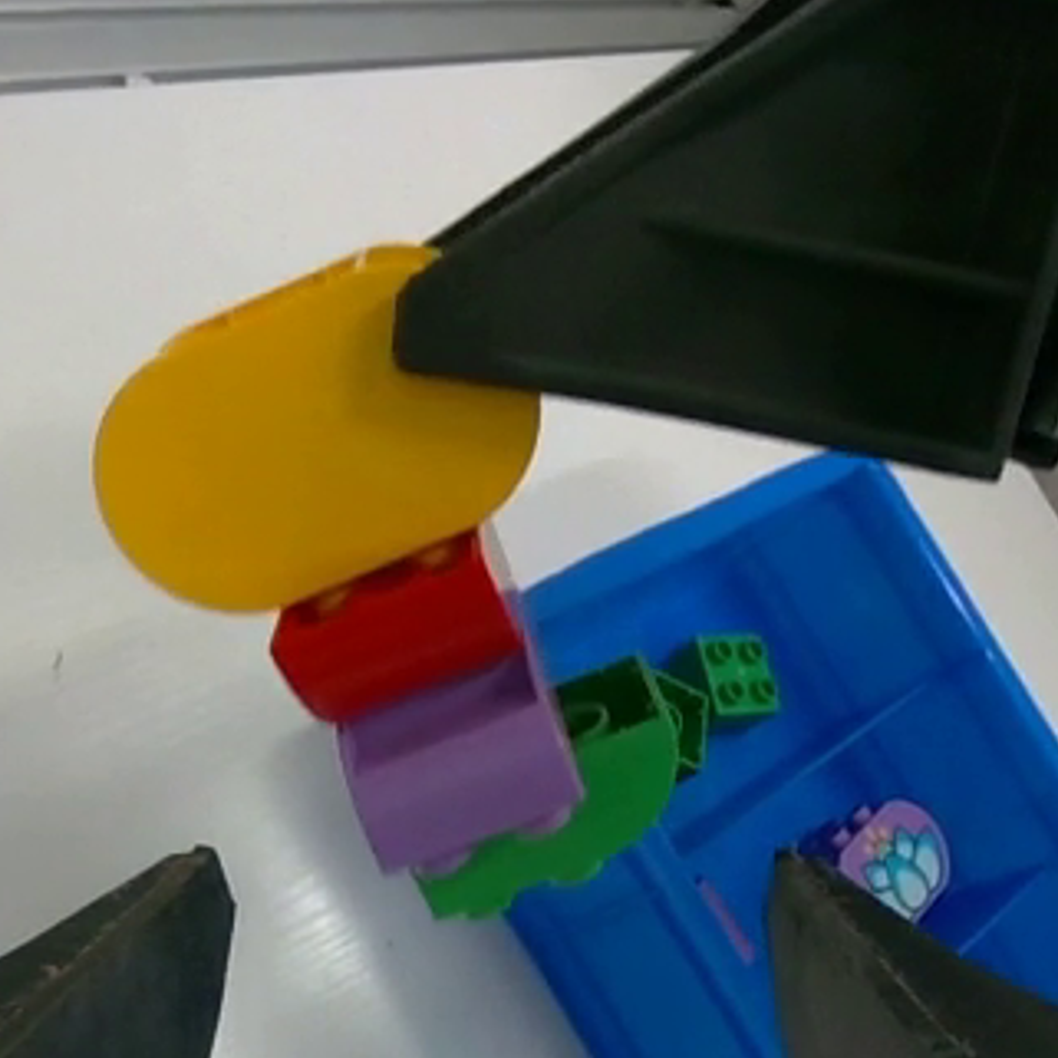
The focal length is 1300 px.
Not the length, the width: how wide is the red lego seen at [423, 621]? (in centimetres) 1.8 cm
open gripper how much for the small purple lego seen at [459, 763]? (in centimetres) 2.3 cm
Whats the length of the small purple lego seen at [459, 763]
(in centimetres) 3.2 cm
